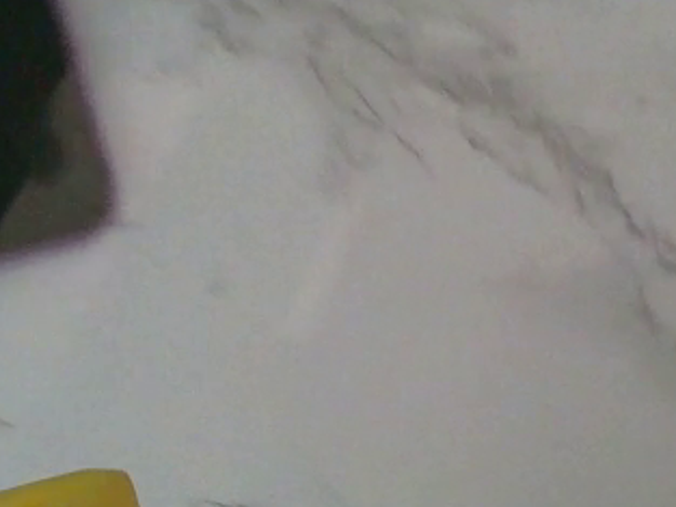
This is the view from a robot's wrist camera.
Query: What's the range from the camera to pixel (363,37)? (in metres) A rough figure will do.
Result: 0.21
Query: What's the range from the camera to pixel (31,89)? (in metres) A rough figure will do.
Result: 0.20
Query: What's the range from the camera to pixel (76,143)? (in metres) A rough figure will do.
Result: 0.20
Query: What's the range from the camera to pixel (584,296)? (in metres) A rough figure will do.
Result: 0.21
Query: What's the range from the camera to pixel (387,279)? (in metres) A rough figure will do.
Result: 0.21
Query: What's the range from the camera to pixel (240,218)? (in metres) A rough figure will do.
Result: 0.21
